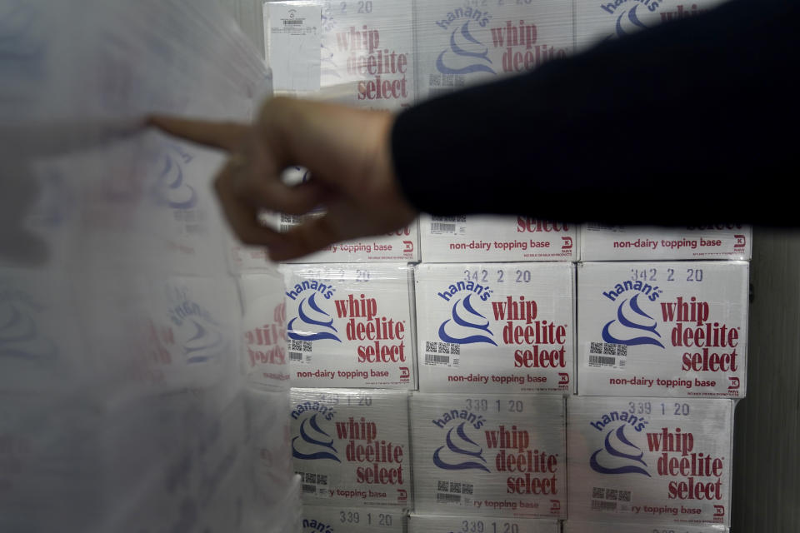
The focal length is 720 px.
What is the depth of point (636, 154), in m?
0.58
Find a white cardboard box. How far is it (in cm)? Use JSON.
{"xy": [665, 242], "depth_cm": 140.2}
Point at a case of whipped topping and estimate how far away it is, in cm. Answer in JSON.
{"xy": [662, 329], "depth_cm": 142.1}
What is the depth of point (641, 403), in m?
1.45
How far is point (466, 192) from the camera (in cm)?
60.0
